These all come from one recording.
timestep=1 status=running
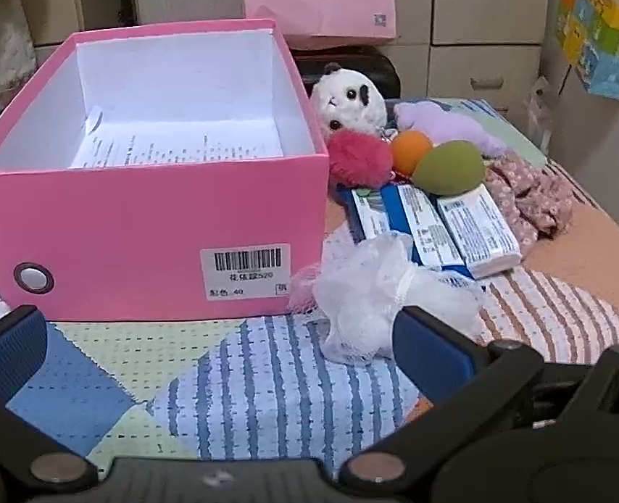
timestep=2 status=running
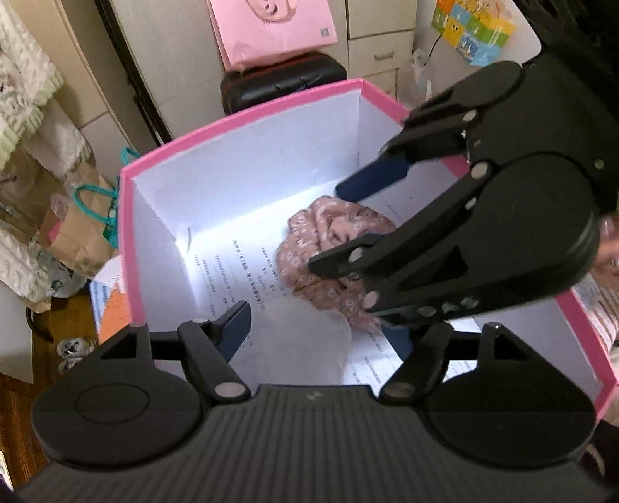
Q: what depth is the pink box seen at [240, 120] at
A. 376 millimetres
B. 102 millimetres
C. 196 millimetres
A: C
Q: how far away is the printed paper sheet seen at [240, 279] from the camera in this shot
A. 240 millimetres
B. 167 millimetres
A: A
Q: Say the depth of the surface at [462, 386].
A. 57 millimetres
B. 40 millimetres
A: A
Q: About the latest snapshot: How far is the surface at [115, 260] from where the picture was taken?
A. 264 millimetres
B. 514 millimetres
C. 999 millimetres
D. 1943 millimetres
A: A
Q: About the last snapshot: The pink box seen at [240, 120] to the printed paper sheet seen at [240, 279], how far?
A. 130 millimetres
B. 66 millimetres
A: A
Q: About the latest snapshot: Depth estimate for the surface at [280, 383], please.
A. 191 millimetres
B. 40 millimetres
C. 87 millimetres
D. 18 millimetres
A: A
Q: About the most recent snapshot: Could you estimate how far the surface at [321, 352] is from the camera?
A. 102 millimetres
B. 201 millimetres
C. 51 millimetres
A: B
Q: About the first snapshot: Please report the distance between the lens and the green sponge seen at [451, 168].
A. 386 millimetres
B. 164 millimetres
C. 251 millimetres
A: A
